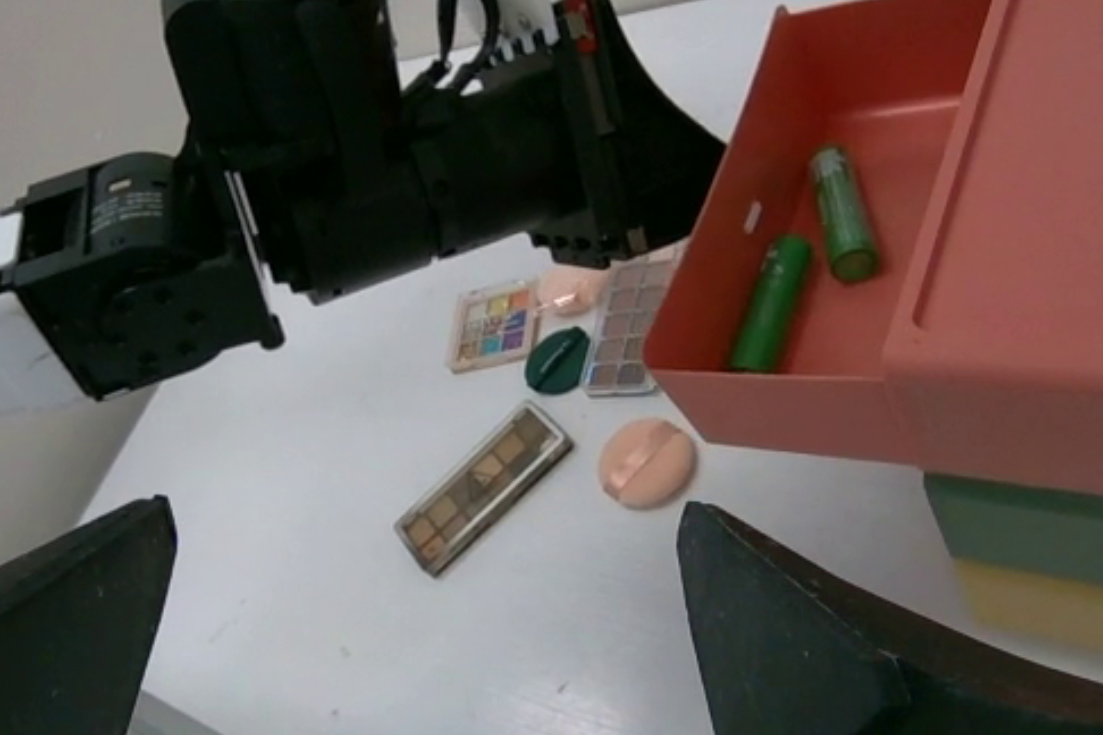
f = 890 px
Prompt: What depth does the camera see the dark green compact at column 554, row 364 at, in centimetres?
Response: 62.0 centimetres.

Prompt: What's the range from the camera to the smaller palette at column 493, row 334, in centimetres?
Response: 67.3 centimetres.

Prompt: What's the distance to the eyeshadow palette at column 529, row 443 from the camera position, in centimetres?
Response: 59.7 centimetres.

